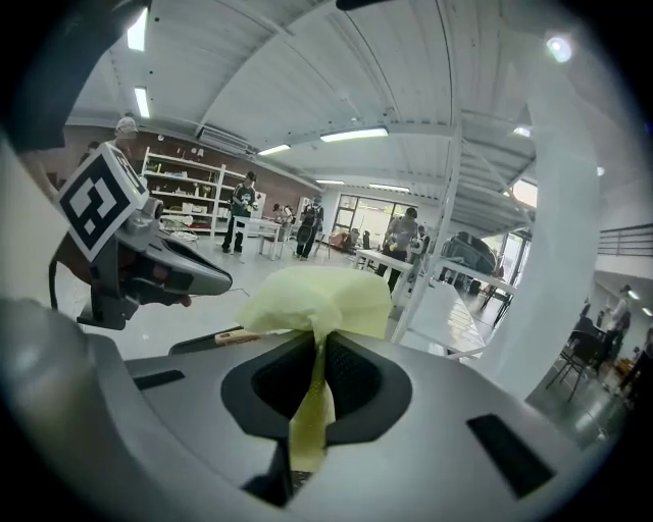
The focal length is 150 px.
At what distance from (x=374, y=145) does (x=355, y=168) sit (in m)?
1.490

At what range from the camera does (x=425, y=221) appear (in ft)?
13.969

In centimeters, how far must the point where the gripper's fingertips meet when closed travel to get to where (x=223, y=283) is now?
11.7

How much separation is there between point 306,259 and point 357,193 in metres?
2.900

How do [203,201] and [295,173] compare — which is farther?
[295,173]

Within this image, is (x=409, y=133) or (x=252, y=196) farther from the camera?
(x=252, y=196)

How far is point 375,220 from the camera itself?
481.8cm

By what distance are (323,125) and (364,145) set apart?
38.78 inches

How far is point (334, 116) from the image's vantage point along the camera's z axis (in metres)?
2.112

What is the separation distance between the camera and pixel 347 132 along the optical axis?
6.582 feet

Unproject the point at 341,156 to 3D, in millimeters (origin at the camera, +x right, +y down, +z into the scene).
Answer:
(480, -2631, 3665)

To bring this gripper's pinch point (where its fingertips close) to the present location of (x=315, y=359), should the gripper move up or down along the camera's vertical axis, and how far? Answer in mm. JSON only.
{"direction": "down", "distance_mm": 21}

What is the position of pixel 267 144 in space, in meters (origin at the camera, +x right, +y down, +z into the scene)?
(-1.528, -3.056, 3.551)

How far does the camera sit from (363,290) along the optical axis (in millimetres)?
127

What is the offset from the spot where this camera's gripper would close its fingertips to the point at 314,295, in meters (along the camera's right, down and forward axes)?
(0.001, -0.023, 0.004)

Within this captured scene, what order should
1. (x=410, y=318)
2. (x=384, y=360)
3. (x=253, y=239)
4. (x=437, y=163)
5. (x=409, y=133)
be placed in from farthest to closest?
(x=253, y=239), (x=437, y=163), (x=409, y=133), (x=410, y=318), (x=384, y=360)

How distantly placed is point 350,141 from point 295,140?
4.157 feet

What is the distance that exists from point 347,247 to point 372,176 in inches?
92.76

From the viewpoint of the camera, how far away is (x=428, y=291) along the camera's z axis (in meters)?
1.503

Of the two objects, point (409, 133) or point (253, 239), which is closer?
point (409, 133)

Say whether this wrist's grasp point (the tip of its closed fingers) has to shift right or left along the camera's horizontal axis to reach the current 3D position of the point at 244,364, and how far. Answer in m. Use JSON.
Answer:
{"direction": "left", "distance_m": 0.028}

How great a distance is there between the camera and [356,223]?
505.4cm

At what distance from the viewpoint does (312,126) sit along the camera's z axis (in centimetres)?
254.5

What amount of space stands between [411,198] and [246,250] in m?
5.015

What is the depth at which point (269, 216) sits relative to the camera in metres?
4.986

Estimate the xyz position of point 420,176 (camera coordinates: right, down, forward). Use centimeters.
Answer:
(254.3, -203.9, 334.7)

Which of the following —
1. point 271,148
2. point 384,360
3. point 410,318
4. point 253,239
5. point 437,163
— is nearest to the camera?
point 384,360
